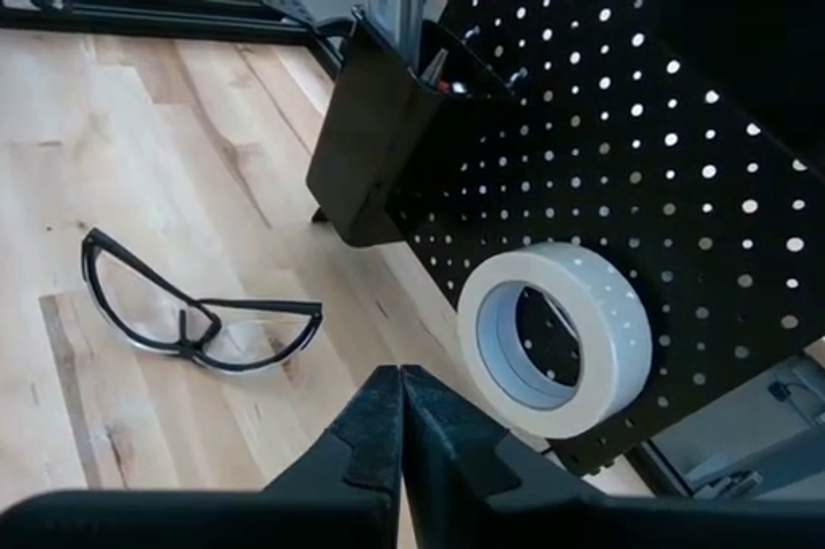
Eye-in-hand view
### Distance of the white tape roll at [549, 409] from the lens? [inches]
The white tape roll at [549, 409] is at a depth of 12.2 inches.

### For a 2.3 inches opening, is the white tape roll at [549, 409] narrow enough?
No.

